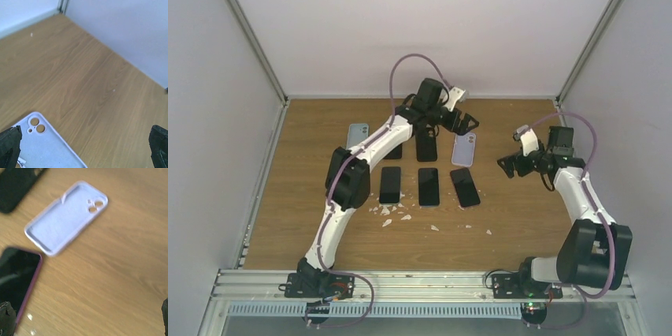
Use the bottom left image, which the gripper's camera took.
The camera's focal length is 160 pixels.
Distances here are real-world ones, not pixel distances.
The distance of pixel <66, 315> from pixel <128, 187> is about 0.261 meters.
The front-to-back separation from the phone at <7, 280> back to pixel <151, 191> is 0.059 meters.
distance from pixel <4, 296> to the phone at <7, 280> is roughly 0.024 meters
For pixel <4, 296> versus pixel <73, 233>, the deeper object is pixel <73, 233>.
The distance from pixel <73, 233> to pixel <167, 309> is 0.208 meters.
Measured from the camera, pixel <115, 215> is 0.287 meters away.
